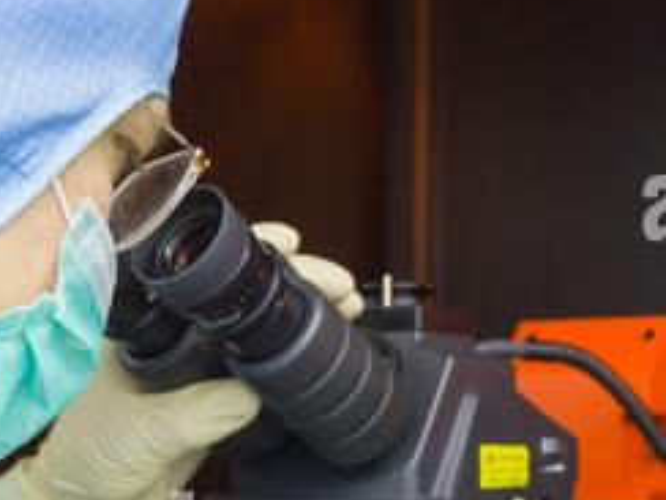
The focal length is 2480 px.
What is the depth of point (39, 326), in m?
0.793
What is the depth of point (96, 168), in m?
0.795
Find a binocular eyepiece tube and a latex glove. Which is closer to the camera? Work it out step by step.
Binocular eyepiece tube: at (255, 331), depth ≈ 84.8 cm
Latex glove: at (107, 471), depth ≈ 95.7 cm
Comparison: 84.8 < 95.7
Answer: binocular eyepiece tube
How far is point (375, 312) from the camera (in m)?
0.935
